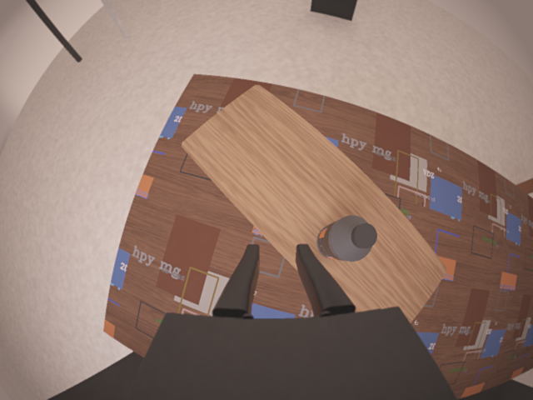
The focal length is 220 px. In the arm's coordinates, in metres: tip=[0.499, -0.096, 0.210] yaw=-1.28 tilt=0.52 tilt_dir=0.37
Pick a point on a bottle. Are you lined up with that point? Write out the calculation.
Bottle: pixel (346, 239)
Where the gripper would land: (275, 252)
Error right in the image ≈ 0.088 m
Error up in the image ≈ 0.013 m
Image right, in the arm's axes = (cos(yaw), sin(yaw)) = (cos(-1.28), sin(-1.28)) = (0.287, -0.958)
Image up, in the arm's axes = (-sin(yaw), cos(yaw)) = (0.958, 0.287)
Move = error right × image right + error up × image up = 0.088 × (0.287, -0.958) + 0.013 × (0.958, 0.287) = (0.038, -0.081) m
New position = tip + move = (0.499, -0.096) + (0.038, -0.081) = (0.537, -0.177) m
Distance to move = √(0.038² + (-0.081)²) = 0.089 m
Lined up (within 0.02 m)? 0.089 ≥ 0.02, so no
